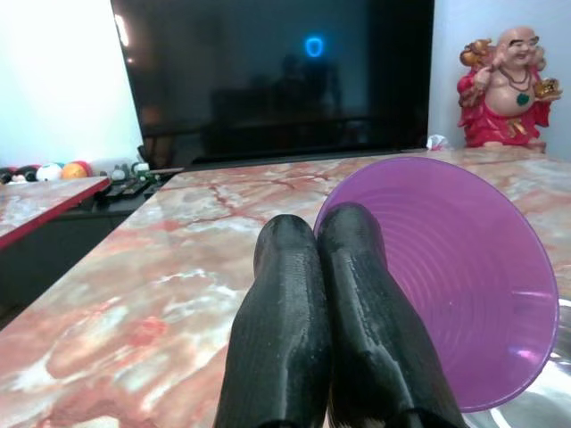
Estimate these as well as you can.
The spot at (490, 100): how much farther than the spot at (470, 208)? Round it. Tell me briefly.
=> About 1.04 m further away.
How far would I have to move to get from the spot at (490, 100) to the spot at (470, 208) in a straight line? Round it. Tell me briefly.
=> About 1.25 m.
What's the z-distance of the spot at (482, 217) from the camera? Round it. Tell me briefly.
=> Roughly 0.13 m.
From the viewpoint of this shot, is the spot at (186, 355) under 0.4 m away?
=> Yes.
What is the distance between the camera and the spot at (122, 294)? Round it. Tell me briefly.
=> It's about 0.40 m away.
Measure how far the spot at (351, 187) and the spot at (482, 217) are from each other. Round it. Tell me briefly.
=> Looks like 0.05 m.
